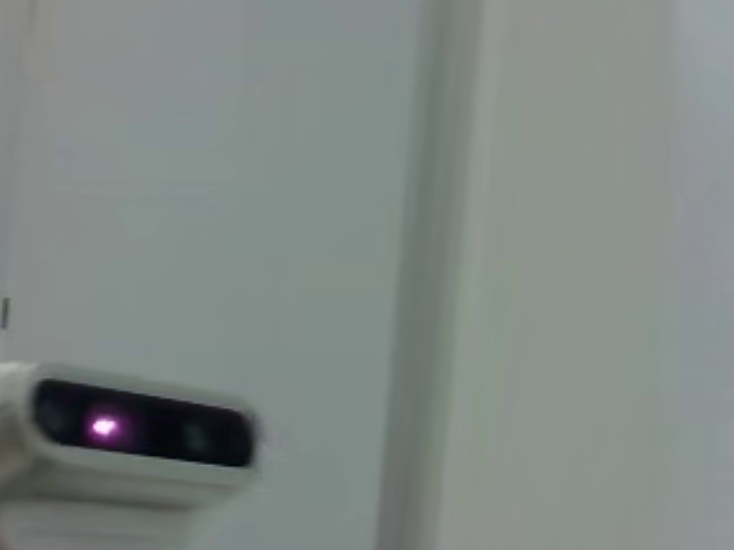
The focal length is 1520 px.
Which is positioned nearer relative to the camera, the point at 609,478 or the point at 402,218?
the point at 609,478

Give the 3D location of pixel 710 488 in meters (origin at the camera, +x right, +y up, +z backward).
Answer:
(0.199, -0.124, -0.876)

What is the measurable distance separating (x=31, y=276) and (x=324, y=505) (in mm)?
285

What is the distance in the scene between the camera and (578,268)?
1039 mm

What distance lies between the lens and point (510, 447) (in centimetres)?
110.7

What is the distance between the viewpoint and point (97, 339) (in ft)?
3.79

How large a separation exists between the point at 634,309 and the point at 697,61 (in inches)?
6.19

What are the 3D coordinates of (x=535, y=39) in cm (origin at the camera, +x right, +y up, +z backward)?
(12.3, 17.1, -112.8)

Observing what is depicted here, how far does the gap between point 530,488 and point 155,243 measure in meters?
0.34

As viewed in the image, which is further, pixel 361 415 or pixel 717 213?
pixel 361 415

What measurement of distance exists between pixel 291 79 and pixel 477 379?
277 mm

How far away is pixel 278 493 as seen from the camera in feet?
3.88

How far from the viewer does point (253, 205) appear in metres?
1.19

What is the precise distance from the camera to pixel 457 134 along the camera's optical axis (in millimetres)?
1231

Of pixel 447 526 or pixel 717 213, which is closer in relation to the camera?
pixel 717 213

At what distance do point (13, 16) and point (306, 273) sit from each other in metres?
0.29

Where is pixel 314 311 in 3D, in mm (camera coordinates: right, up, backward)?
(-42, -29, -1198)

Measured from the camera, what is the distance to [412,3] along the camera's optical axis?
4.064ft

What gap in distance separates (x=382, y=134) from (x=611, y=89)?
25.0cm

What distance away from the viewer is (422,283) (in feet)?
4.04

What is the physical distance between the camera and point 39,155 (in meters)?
1.16
